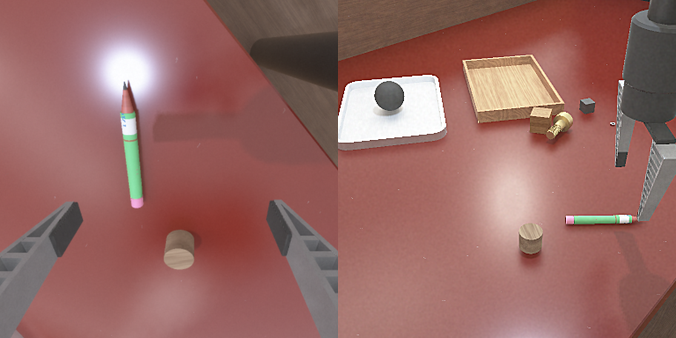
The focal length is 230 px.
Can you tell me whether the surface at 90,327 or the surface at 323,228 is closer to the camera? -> The surface at 323,228
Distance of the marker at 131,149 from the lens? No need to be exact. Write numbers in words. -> Twenty-one centimetres
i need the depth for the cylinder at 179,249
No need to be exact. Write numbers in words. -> Twenty-five centimetres
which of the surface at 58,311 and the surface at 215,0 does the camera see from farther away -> The surface at 215,0
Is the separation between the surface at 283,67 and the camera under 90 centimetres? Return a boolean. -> True
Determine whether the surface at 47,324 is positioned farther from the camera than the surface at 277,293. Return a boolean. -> True
